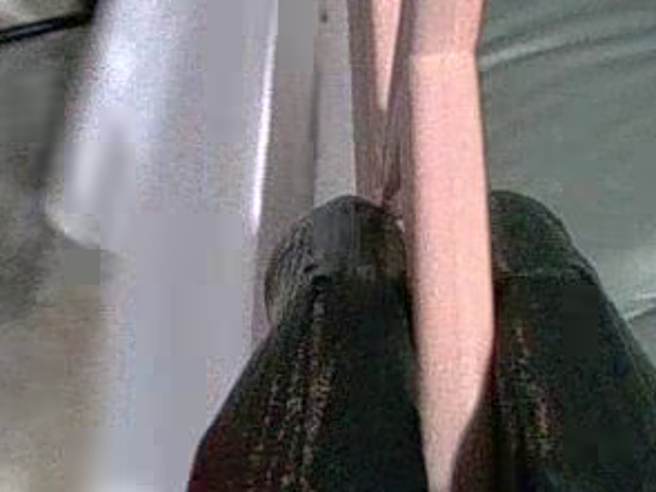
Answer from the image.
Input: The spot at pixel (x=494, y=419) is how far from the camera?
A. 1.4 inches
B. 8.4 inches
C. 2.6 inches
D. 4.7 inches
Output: C. 2.6 inches
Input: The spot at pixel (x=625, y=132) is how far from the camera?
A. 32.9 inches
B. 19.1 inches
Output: B. 19.1 inches
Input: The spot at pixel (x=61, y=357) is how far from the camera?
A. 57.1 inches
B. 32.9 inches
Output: B. 32.9 inches
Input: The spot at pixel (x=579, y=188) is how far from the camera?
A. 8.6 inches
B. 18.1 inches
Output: B. 18.1 inches
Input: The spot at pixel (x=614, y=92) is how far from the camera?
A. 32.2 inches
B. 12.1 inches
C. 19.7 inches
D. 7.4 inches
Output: C. 19.7 inches
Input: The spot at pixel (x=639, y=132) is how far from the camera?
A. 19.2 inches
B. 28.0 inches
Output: A. 19.2 inches
